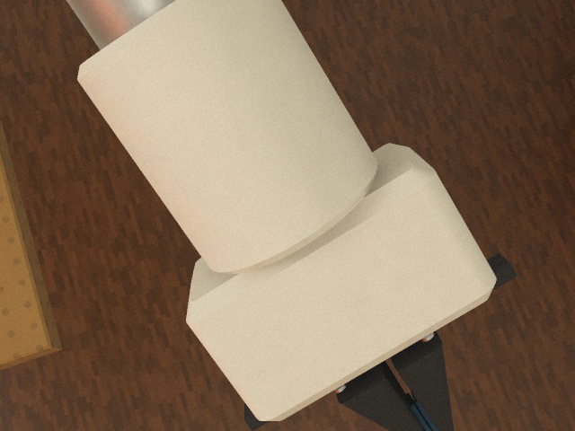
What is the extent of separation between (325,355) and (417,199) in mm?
58

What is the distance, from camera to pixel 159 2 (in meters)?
0.214

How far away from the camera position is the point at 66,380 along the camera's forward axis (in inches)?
52.14

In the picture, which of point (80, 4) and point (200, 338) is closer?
point (80, 4)

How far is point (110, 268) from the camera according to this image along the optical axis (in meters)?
1.369

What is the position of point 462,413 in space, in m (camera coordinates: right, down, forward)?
(0.301, 0.341, 1.309)

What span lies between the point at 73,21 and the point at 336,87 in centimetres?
52.8

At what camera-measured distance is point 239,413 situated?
1311 millimetres

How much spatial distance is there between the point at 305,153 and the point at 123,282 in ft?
3.900

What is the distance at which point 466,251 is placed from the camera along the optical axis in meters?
0.239

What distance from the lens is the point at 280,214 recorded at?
222mm

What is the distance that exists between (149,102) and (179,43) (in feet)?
0.062

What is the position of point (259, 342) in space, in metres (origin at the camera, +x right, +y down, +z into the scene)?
(-0.009, 0.040, 0.242)

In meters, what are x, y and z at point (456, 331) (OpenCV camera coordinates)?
(0.298, 0.205, 1.341)

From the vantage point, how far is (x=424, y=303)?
242mm

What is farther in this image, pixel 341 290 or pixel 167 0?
pixel 341 290

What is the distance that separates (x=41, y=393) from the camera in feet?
4.329

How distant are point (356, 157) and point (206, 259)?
58 millimetres

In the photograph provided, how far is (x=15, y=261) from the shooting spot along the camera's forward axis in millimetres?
567

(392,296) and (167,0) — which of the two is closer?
(167,0)

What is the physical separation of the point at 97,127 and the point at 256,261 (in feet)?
4.144
